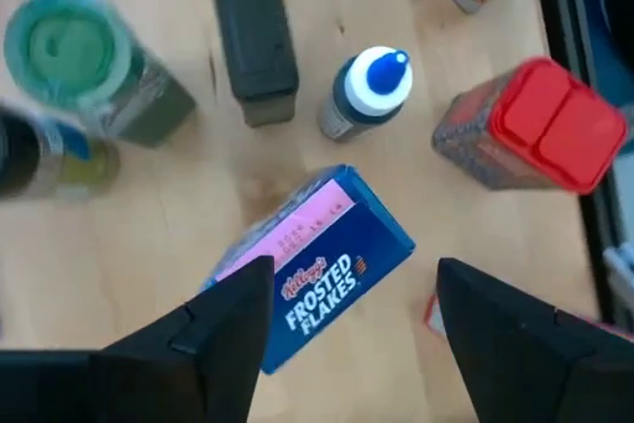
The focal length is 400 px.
Input: in this photo, which way does the black-lidded jar @ x=1, y=155 have to slide to end up at the blue cereal box @ x=336, y=243: right or left?
Output: Right
Input: To move away from the green-lidded jar @ x=79, y=62, should the gripper go up or down in the image?
Output: Down
Input: which direction does the green-lidded jar @ x=79, y=62 need to be dragged to reach the blue cereal box @ x=336, y=243, right or left?
Output: Right
